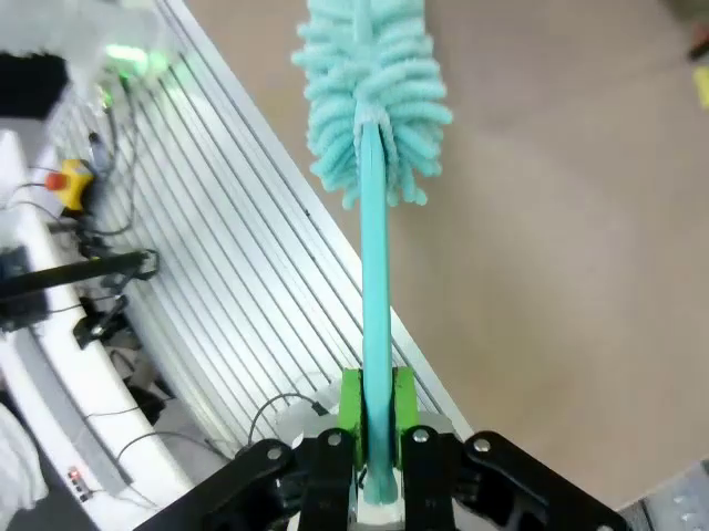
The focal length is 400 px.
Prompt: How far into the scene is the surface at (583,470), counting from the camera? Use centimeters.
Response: 35 cm

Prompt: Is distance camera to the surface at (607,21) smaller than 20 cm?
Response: no

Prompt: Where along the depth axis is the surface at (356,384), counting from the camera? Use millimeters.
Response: 131 mm

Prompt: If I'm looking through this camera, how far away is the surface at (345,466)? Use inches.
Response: 4 in

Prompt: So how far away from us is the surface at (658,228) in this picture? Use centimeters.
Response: 29 cm

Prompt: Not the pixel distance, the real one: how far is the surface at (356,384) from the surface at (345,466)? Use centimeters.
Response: 4 cm

